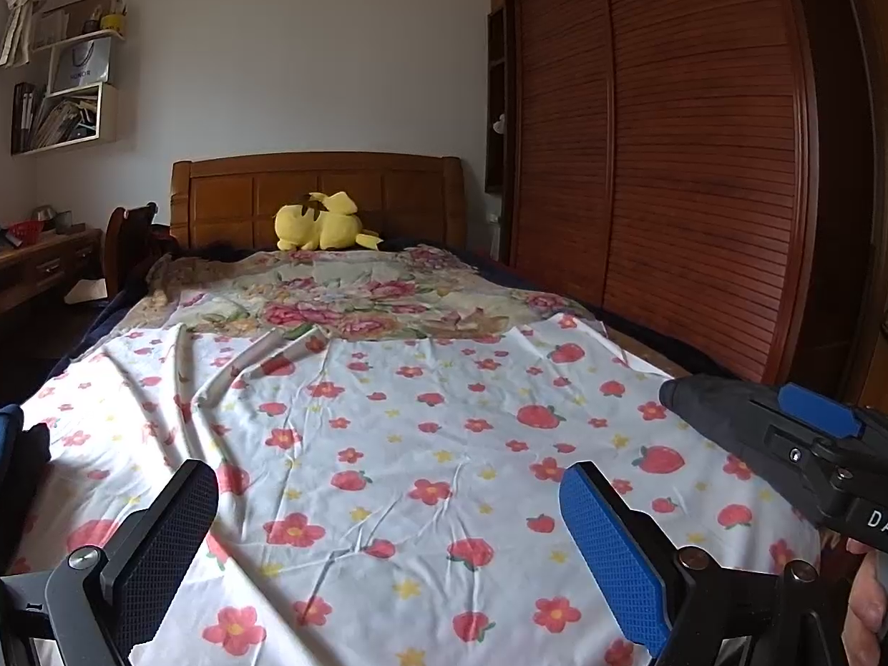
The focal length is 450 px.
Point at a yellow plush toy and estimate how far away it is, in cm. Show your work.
Position in the image: (326, 222)
Endpoints: (275, 221), (359, 220)
Size in pixels = √((359 - 275)² + (221 - 220)²) = 84 px
True size ≈ 34.8 cm
Depth = focal length · true size / size in pixels = 450 · 34.8 / 84 = 186.4 cm
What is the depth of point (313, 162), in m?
2.006
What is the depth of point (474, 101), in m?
2.193
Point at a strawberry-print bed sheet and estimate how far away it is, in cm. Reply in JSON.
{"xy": [390, 606], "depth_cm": 22.8}
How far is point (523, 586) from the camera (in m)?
0.239
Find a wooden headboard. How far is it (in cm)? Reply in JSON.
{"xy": [227, 199], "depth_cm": 188.5}
